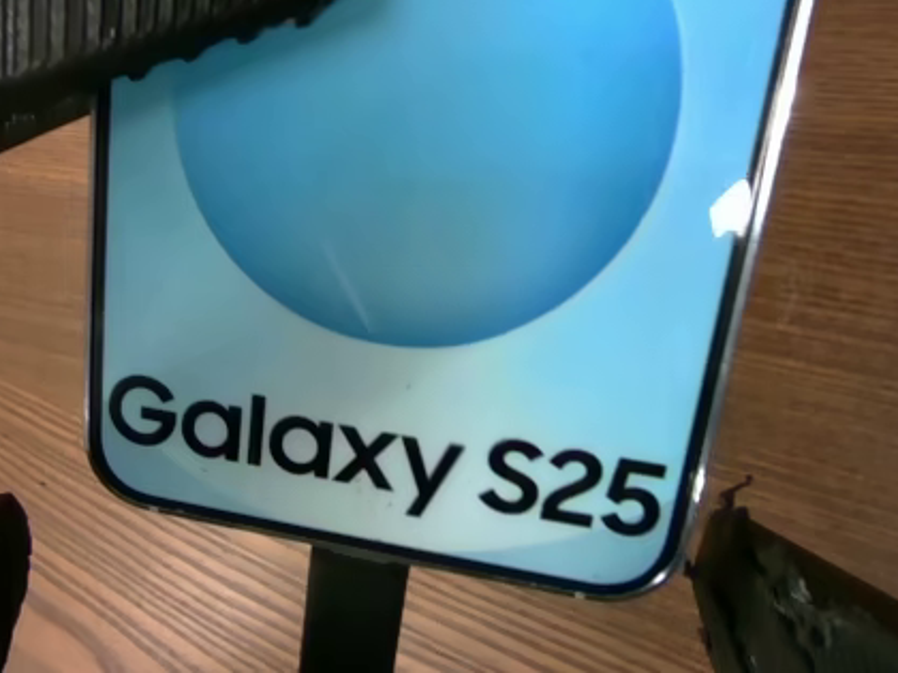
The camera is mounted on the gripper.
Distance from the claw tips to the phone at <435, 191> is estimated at 0.051 m.
